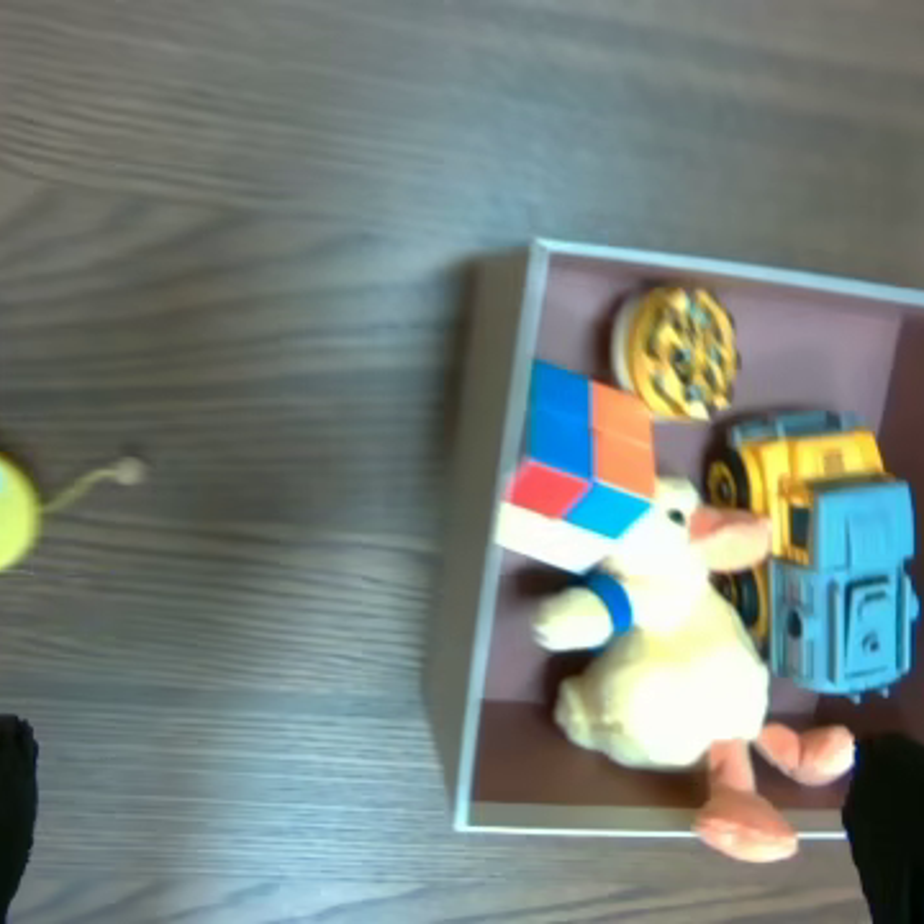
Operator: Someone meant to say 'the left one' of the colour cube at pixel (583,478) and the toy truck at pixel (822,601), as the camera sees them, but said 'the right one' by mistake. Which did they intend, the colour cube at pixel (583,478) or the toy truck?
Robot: The colour cube.
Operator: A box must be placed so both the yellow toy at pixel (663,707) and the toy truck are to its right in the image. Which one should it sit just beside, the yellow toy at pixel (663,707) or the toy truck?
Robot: The yellow toy.
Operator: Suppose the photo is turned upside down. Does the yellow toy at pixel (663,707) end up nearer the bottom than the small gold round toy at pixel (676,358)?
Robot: No.
